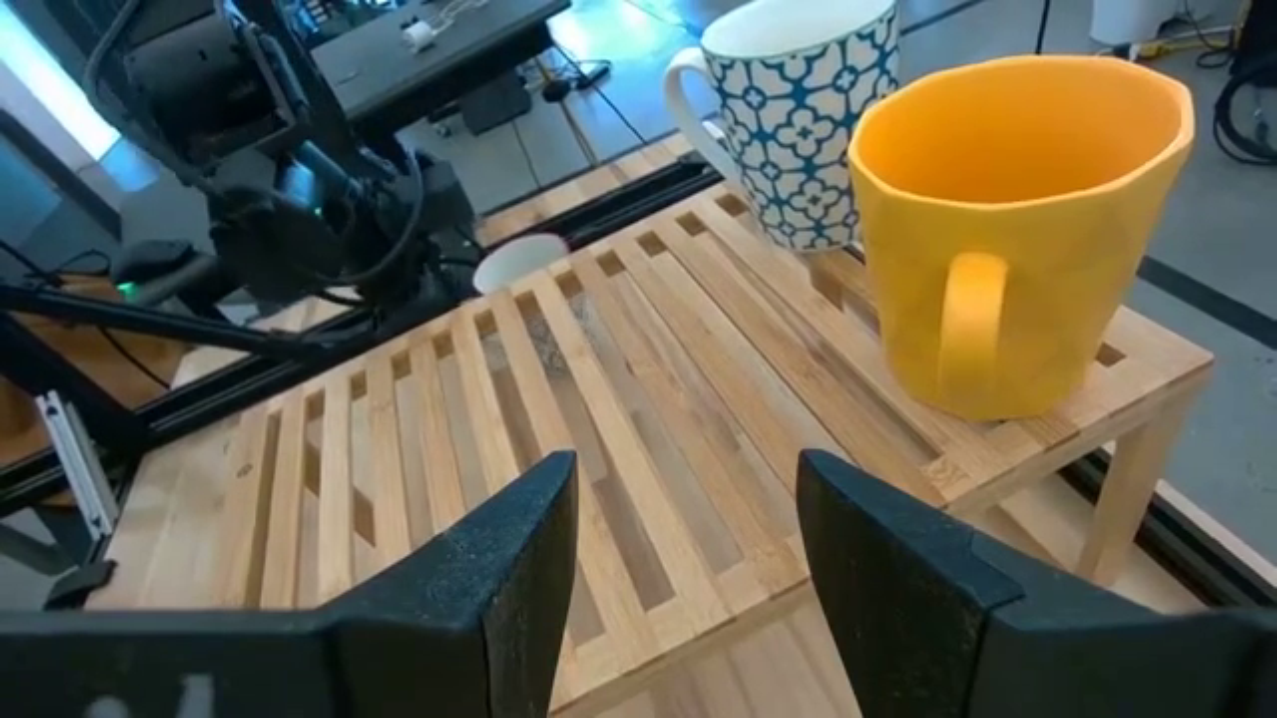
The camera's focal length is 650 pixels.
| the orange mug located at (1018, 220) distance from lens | 0.166 m |
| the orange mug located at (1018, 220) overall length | 0.117 m |
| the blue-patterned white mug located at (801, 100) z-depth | 0.265 m |
